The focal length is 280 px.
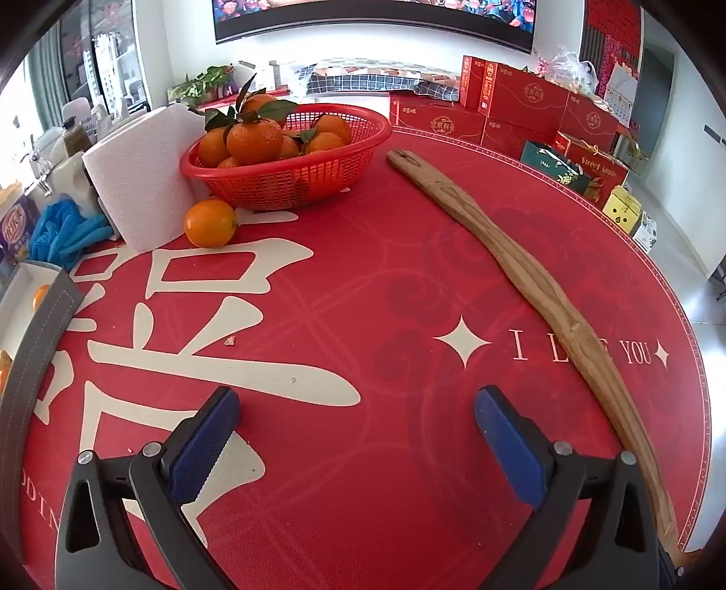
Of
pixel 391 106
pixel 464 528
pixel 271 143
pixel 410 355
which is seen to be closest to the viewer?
pixel 464 528

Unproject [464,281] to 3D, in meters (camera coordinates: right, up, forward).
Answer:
(0.062, 0.016, 0.150)

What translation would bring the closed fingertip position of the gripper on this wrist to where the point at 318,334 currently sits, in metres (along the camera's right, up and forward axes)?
(-0.017, 0.023, 0.000)

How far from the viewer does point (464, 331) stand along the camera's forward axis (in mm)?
131

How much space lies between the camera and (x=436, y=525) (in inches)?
3.15

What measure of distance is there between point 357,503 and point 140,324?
6.06 inches

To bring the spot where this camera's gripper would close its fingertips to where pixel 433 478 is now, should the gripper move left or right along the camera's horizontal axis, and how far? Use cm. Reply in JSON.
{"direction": "right", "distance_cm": 3.0}

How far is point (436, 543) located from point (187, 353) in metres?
0.143

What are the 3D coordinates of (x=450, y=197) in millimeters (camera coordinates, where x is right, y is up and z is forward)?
(71, 84, 189)

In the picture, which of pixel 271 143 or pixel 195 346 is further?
pixel 271 143

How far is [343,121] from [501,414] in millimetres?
243

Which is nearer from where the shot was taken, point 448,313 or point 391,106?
point 448,313

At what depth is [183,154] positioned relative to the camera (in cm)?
15.8

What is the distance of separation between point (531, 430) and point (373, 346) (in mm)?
77

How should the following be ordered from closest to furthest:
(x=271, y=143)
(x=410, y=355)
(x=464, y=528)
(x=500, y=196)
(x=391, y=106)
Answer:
1. (x=464, y=528)
2. (x=410, y=355)
3. (x=271, y=143)
4. (x=500, y=196)
5. (x=391, y=106)

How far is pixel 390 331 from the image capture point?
0.433 feet

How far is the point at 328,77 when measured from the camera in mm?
980

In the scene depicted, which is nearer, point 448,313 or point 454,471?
point 454,471

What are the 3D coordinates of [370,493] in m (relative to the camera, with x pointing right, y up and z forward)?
(0.006, -0.069, 0.089)

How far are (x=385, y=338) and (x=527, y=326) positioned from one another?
81 mm

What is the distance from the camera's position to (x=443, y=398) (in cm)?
11.2

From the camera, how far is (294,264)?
158mm

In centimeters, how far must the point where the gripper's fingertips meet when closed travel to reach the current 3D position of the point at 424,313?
4.8

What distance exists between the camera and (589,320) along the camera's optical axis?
5.27 inches

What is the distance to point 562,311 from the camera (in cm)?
12.8

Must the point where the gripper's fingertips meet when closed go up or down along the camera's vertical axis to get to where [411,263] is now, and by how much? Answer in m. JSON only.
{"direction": "up", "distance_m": 0.061}

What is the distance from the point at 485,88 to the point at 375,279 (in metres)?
1.327
